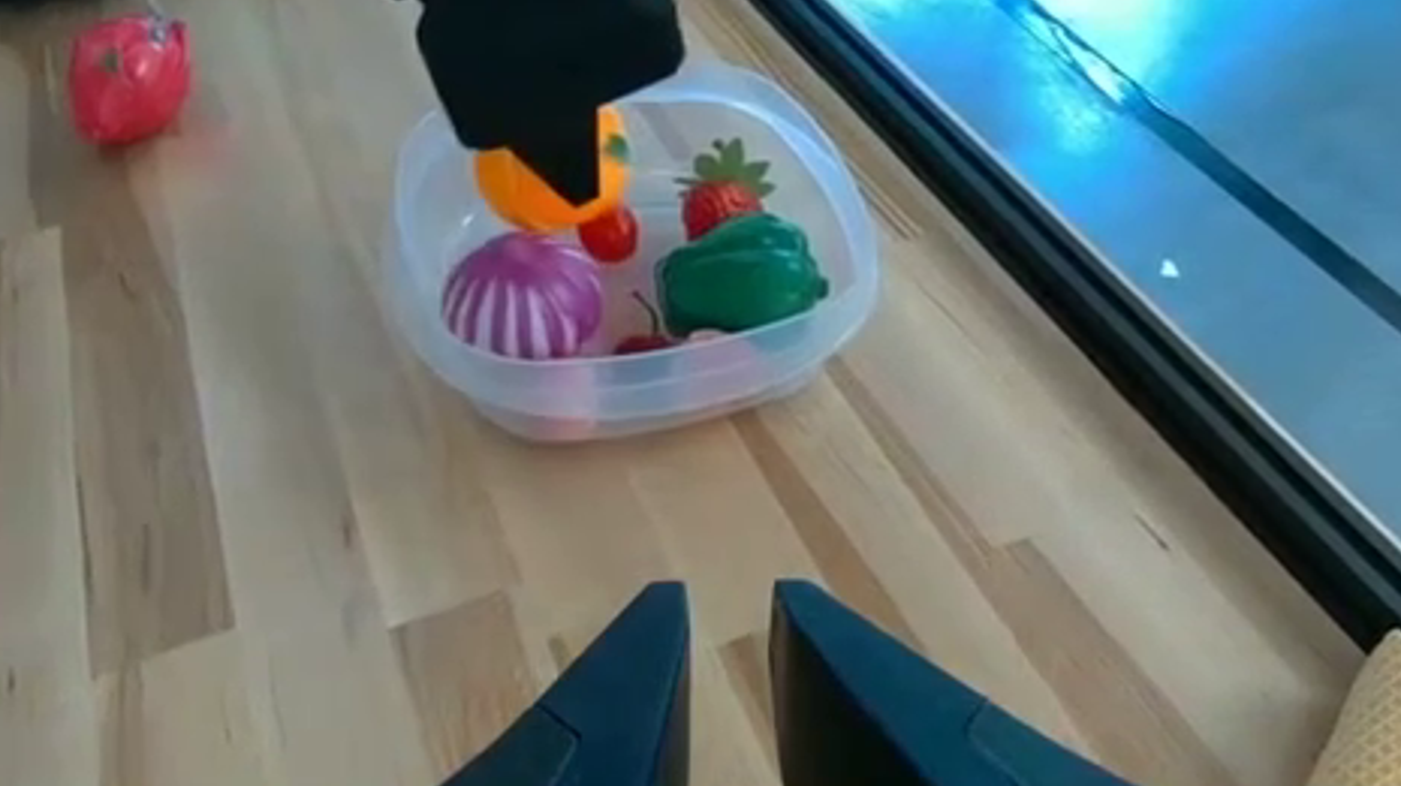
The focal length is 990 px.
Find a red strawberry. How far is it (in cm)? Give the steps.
Pixel: (727, 191)
Endpoints: (681, 201), (766, 162)
Size in pixels = sqrt((766 - 681)**2 + (201 - 162)**2) = 94 px
Actual size ~ 3.7 cm
Depth = focal length * actual size / size in pixels = 990 * 3.7 / 94 = 39.0 cm
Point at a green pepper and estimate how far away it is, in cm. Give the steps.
Pixel: (739, 281)
Endpoints: (661, 301), (809, 252)
Size in pixels = sqrt((809 - 661)**2 + (301 - 252)**2) = 156 px
Actual size ~ 5.6 cm
Depth = focal length * actual size / size in pixels = 990 * 5.6 / 156 = 35.5 cm
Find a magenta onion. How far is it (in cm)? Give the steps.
Pixel: (525, 284)
Endpoints: (444, 295), (601, 295)
Size in pixels = 601 - 444 = 157 px
Actual size ~ 5.6 cm
Depth = focal length * actual size / size in pixels = 990 * 5.6 / 157 = 35.3 cm
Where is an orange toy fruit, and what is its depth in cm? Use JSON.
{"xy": [546, 212], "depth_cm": 33.3}
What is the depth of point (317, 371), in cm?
37.1
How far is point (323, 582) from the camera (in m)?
0.315
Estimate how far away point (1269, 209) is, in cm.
185.9
